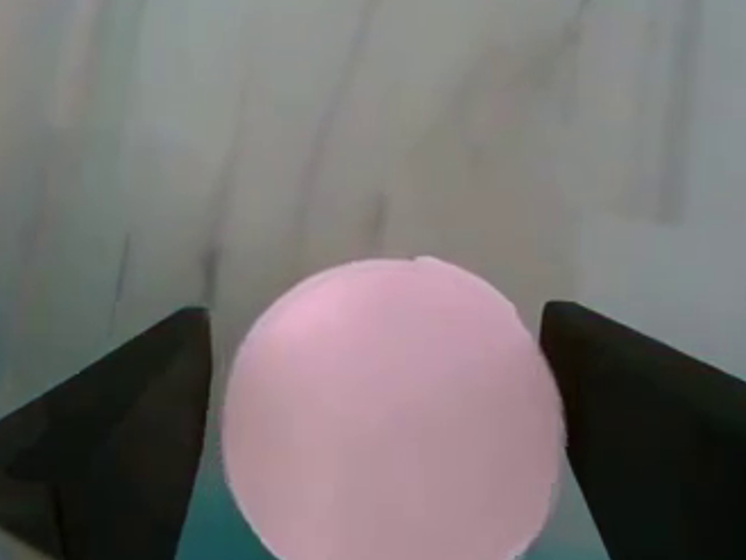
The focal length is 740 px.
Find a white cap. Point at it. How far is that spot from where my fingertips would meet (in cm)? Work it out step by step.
Where the fingertips would meet: at (372, 337), depth ≈ 11.0 cm
White cap: at (393, 429), depth ≈ 9.6 cm
Ahead = object depth - fingertip depth = 9.6 - 11.0 = -1.4 cm
Right of the fingertips ≈ 0.2 cm
Down from the fingertips ≈ 1.0 cm
Total distance = sqrt(ahead^2 + right^2 + down^2) = sqrt((-1.4)^2 + 0.2^2 + 1.0^2) = 1.7 cm
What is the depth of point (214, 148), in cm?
17.6
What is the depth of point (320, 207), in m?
0.172
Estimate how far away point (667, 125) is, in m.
0.163
